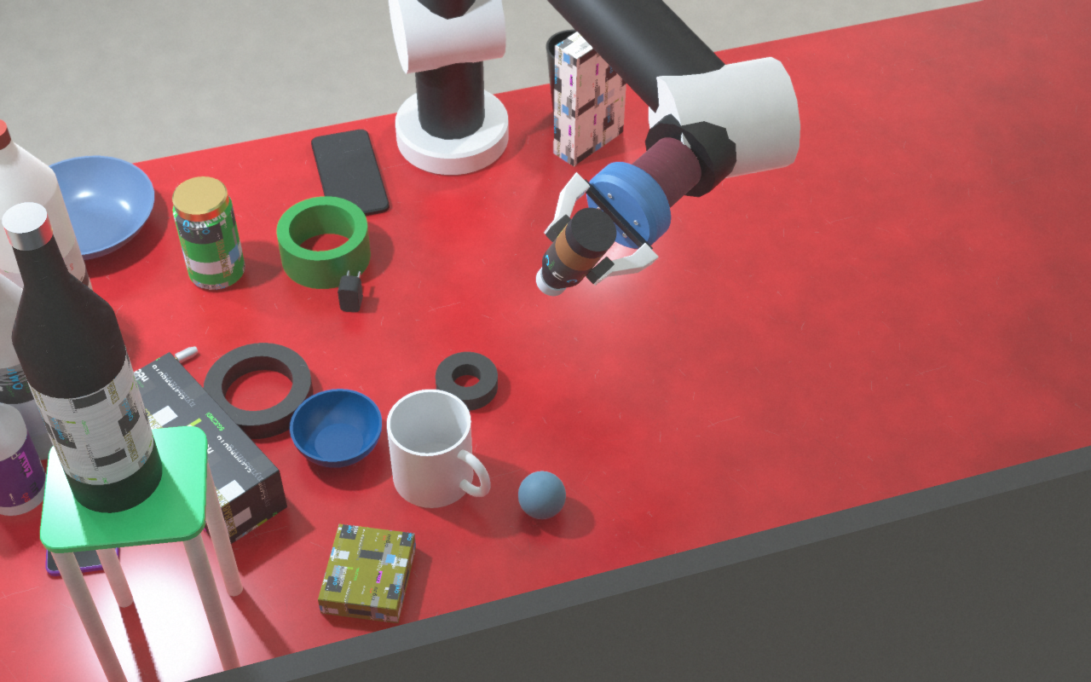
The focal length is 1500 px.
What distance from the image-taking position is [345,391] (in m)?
1.589

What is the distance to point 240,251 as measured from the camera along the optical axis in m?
1.720

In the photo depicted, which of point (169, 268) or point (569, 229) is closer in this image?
point (569, 229)

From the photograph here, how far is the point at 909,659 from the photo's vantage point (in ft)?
4.250

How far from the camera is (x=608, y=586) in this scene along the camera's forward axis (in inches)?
41.90

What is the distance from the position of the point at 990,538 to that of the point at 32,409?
3.061 feet

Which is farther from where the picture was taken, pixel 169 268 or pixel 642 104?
pixel 642 104

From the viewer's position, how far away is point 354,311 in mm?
1707

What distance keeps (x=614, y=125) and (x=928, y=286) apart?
1.439ft

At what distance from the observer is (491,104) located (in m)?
1.894

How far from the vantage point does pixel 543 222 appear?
1.806m

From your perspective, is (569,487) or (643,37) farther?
(569,487)

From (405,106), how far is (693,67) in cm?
55.8

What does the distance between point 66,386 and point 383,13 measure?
2.592 m

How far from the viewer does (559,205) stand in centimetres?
135.9

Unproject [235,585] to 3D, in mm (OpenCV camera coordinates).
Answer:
(-300, 236, 1452)

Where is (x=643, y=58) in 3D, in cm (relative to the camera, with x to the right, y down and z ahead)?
(9.4, -27.3, 144.7)
